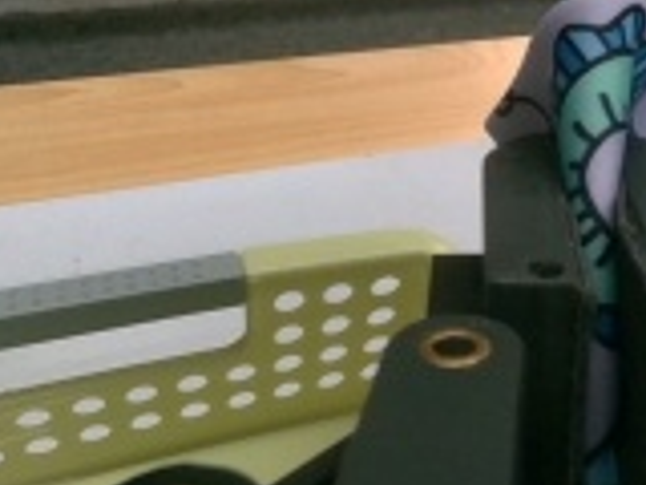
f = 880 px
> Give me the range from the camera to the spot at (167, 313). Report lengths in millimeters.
Maybe 264 mm.
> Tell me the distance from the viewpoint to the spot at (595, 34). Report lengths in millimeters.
I'd say 101 mm.
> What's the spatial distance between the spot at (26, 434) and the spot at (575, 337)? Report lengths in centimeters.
It comes to 24.0 cm.
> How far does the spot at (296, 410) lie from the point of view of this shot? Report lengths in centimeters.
Looks like 31.6 cm.
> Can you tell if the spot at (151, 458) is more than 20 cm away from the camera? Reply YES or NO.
YES.
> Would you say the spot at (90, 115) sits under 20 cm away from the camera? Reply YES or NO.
NO.
